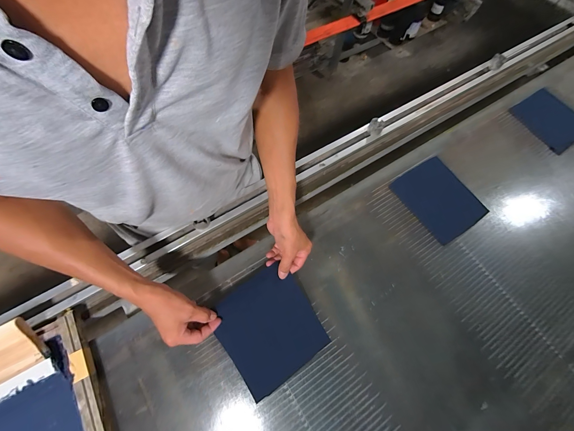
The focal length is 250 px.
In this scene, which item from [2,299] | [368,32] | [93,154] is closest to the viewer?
[93,154]

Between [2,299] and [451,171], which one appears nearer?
[451,171]

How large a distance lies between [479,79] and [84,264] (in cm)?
108.8

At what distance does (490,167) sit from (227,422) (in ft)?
2.82

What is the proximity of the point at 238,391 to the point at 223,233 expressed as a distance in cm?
31.1

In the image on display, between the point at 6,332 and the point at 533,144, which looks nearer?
the point at 6,332

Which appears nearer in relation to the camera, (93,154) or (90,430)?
(93,154)

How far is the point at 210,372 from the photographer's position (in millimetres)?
475

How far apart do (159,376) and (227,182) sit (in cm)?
38.8

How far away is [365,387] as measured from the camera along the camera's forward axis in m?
0.48

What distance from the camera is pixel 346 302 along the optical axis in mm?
538

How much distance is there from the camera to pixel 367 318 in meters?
0.53

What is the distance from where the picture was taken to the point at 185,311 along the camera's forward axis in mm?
407

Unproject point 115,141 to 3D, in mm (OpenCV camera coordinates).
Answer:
(-154, -67, 225)

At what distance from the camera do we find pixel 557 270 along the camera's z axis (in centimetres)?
59.0

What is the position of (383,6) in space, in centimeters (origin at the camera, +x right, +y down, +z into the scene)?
(50.4, -109.2, 130.6)

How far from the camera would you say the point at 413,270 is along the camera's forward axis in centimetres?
56.8

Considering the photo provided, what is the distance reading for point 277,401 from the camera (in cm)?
46.3

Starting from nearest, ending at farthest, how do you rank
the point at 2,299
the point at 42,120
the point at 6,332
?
the point at 42,120 < the point at 6,332 < the point at 2,299

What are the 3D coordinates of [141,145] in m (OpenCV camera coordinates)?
(-0.143, -0.069, 0.246)

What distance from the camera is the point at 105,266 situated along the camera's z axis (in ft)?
1.23

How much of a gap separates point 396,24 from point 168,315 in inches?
77.54

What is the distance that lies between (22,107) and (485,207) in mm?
831
